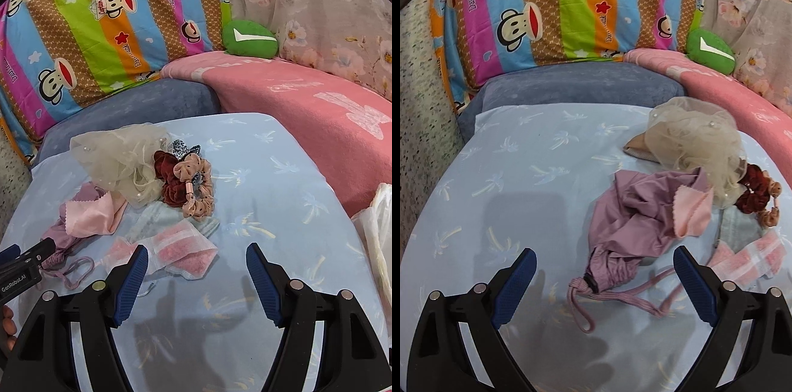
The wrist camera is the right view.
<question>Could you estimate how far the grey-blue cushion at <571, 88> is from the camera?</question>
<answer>It's about 44.0 centimeters away.</answer>
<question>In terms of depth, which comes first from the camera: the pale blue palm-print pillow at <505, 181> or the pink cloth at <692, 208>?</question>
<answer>The pink cloth is nearer.</answer>
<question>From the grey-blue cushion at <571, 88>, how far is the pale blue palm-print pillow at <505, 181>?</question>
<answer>Best guess: 35.8 centimeters.</answer>
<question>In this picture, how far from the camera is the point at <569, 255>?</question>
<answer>The depth is 15.8 centimeters.</answer>
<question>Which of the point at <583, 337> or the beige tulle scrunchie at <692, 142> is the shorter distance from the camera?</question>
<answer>Pretty sure it's the point at <583, 337>.</answer>
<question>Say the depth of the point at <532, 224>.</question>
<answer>About 17.8 centimeters.</answer>
